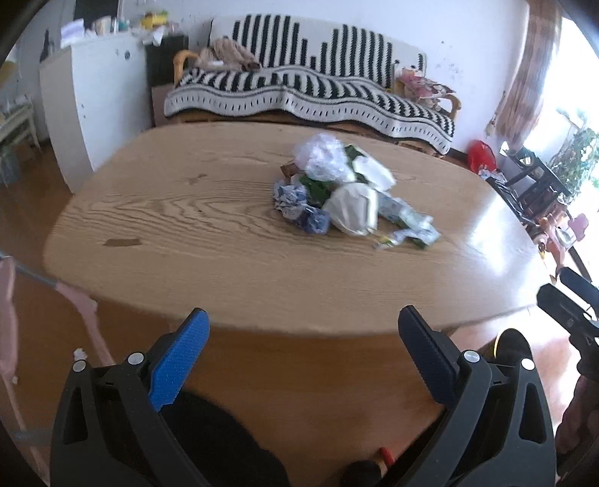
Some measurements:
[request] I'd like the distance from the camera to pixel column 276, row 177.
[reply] 0.396 m
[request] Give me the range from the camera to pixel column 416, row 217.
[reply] 0.349 m
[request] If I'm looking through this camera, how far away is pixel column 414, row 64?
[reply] 1.193 m
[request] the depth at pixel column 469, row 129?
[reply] 1.704 m
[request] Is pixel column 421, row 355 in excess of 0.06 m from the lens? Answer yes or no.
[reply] yes
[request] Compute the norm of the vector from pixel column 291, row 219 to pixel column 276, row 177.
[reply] 0.110 m
